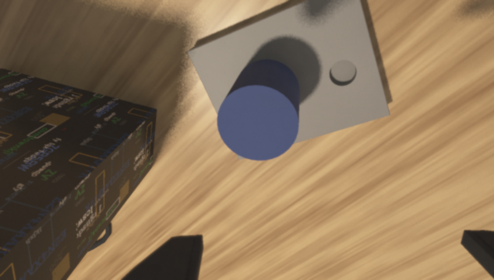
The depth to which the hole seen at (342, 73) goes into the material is 5 mm.
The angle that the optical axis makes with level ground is 62 deg.
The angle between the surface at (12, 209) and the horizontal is 90 deg.
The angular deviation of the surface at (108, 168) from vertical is 0 deg.
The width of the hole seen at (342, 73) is 15 mm.
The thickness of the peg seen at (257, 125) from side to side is 38 mm.
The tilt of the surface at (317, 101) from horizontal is 0 deg.
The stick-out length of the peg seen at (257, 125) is 47 mm.
